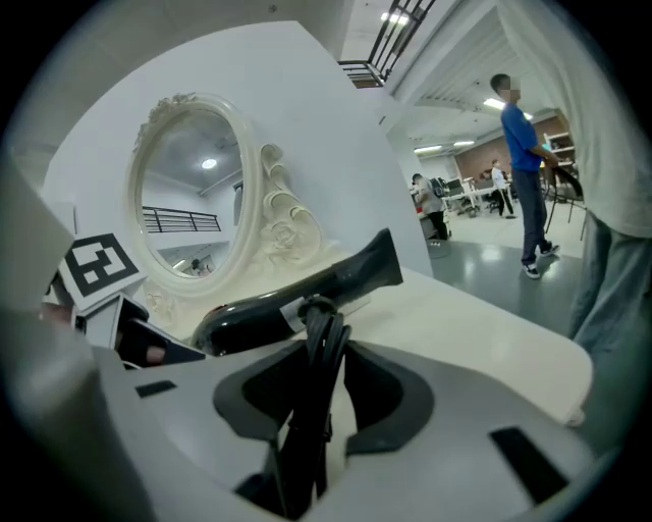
Which object, pixel <436, 169> or pixel <362, 196>, has more distance to the camera?
1) pixel <362, 196>
2) pixel <436, 169>
2)
From this vantage point, how far off is pixel <421, 364>?
1) 6.0 cm
2) 8.7 cm
3) 12.5 cm
4) 4.2 cm
1)
Relative to the camera, is pixel <369, 322> nearer than pixel <323, 125>?
1) Yes
2) No
1)
Please estimate how far pixel <279, 266> lies from pixel <369, 322>.
1) 24.6 cm
2) 15.2 cm
3) 39.8 cm
1)
Determine the distance from pixel <323, 125> to pixel <421, 364>.
1) 101.4 cm
2) 190.7 cm
3) 53.9 cm
3)
What depth would a depth sensor at the camera report for pixel <279, 266>?
1) 11.1 cm
2) 37.0 cm
3) 20.3 cm
2)
How far away from the viewer does pixel <242, 269> sit?
1) 17.6 cm
2) 36.2 cm
2)
How far off is pixel <362, 196> from pixel <436, 169>?
1) 509.4 cm
2) 234.8 cm
1)
